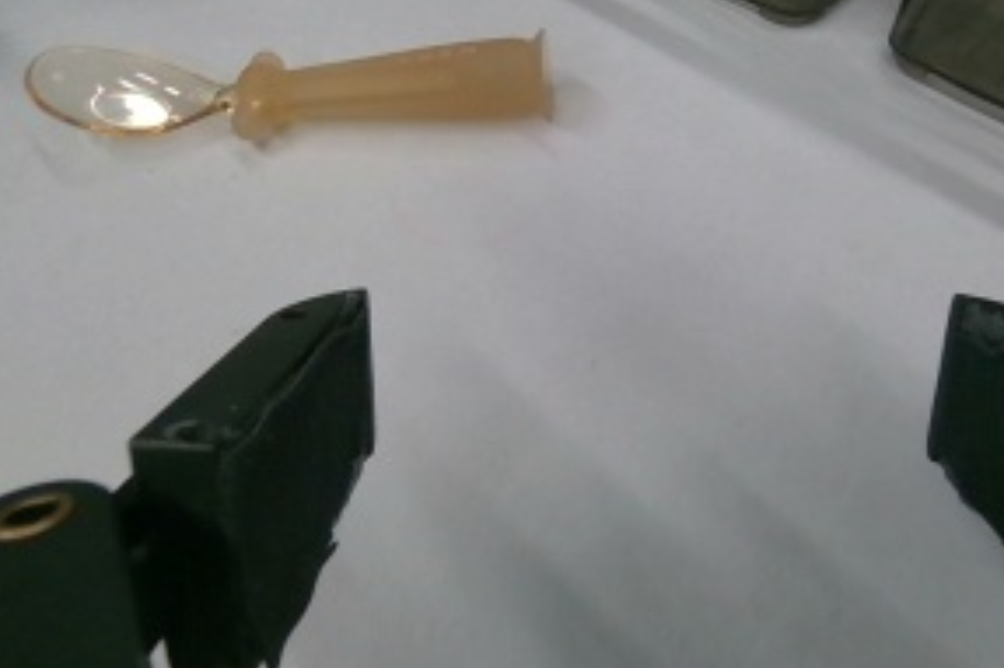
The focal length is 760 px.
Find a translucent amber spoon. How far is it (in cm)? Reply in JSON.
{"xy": [120, 92], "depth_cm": 19.3}
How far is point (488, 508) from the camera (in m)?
0.129
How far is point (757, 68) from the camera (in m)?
0.196
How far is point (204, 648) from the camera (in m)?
0.064
